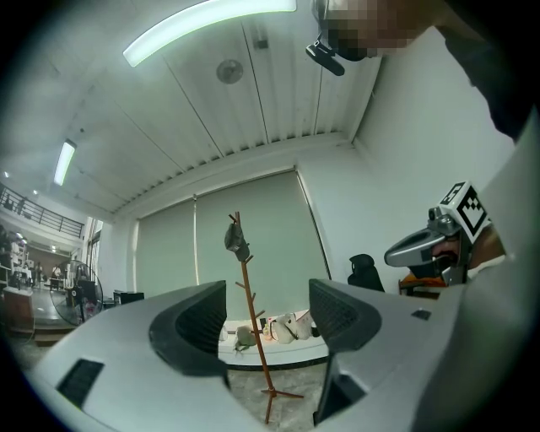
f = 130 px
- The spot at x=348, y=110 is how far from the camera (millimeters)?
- Estimated at 1317 mm.
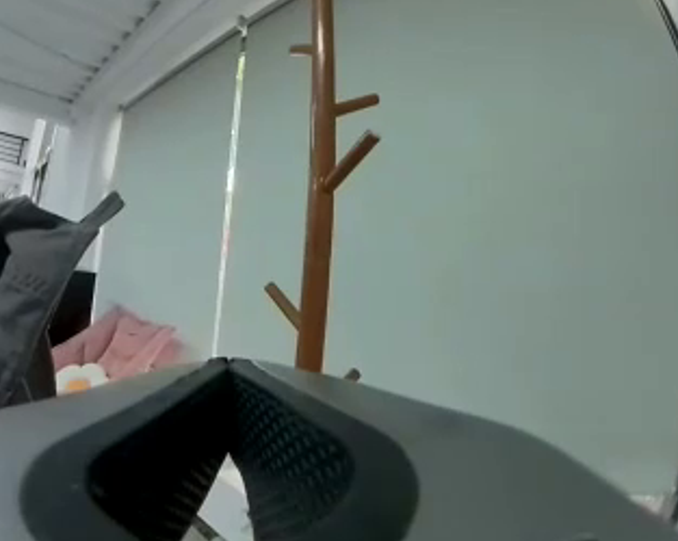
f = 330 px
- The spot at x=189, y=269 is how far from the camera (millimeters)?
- Estimated at 1648 mm.
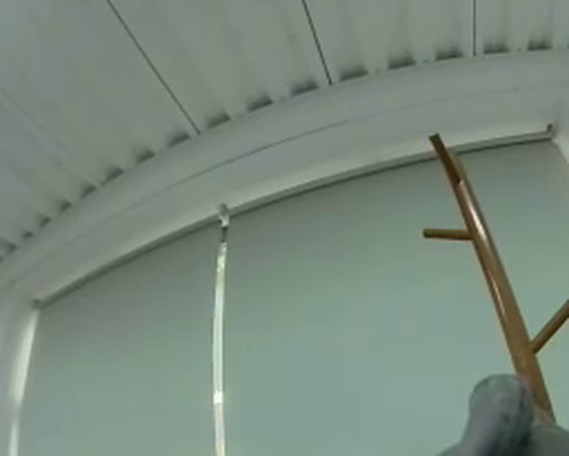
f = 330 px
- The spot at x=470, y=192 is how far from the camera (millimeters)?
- Estimated at 528 mm.
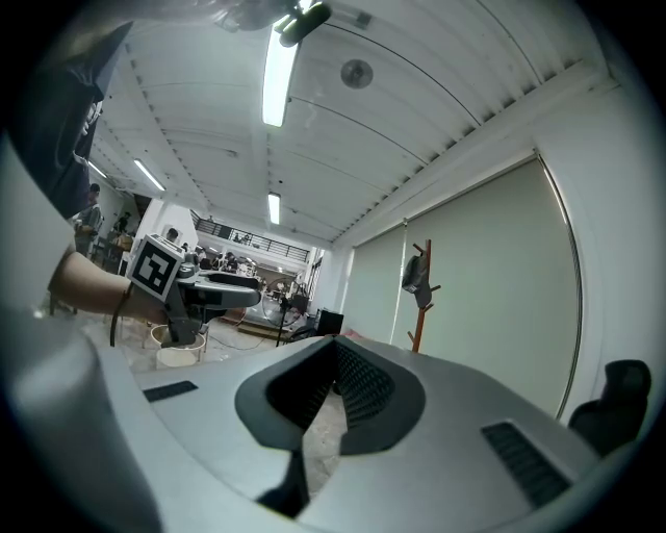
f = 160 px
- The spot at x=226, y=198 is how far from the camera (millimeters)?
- Estimated at 3141 mm.
